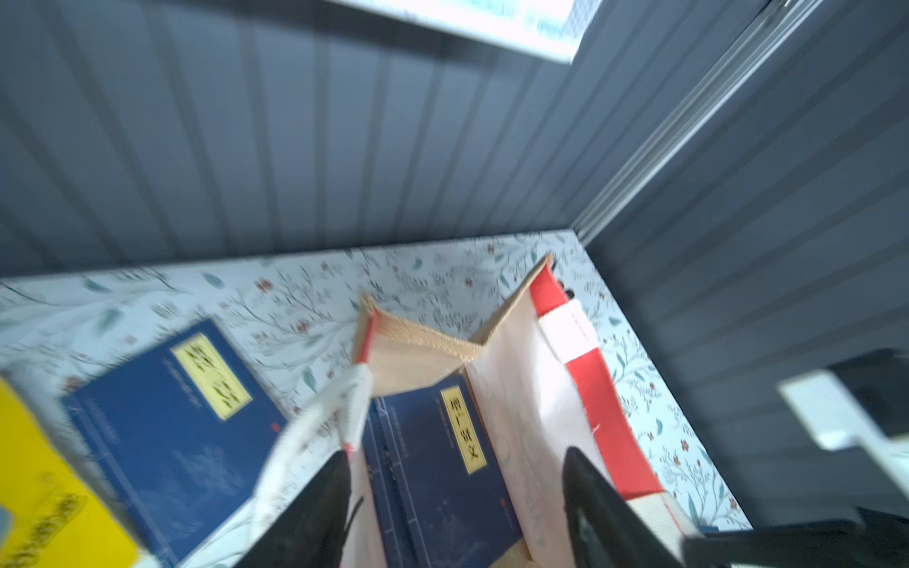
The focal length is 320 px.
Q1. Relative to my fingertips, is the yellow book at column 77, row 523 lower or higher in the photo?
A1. lower

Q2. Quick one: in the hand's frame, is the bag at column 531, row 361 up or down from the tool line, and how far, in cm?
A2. down by 8.8

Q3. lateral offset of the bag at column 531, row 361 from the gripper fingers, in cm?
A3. right by 6.6

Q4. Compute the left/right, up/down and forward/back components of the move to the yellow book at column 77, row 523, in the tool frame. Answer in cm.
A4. left by 30.3, down by 18.9 and forward by 8.5

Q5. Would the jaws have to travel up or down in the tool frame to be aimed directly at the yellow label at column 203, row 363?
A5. down

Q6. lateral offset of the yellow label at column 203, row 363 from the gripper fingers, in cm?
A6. left by 27.3

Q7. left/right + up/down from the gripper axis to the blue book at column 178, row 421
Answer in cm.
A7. left by 27.5 and down by 17.0

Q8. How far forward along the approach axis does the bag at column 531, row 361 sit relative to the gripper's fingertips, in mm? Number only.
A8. 149

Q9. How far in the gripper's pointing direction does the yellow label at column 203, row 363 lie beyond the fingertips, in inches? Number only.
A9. 8.3

